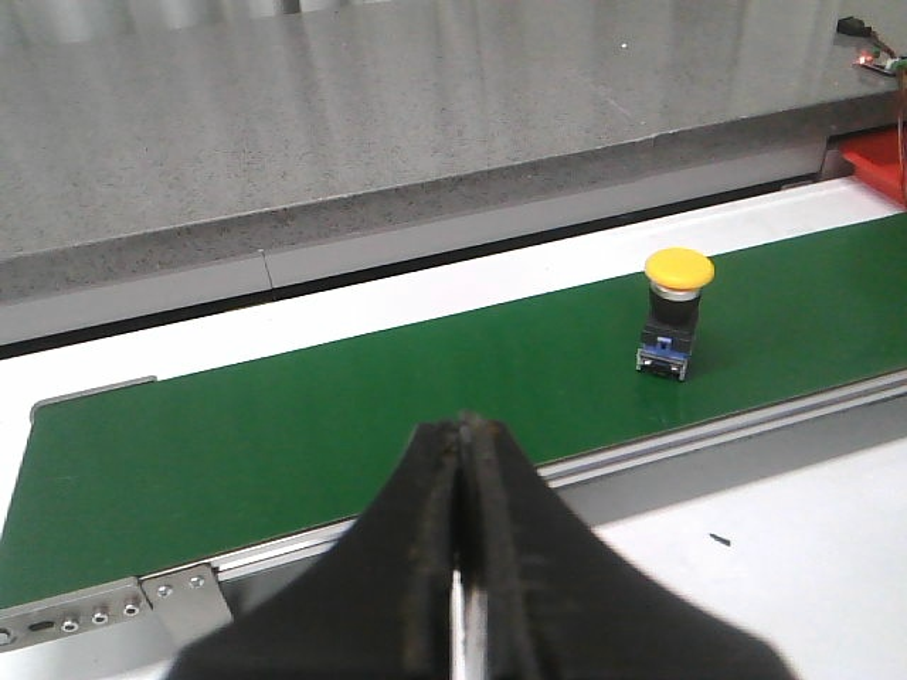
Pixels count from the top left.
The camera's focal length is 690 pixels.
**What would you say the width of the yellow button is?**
0.037 m

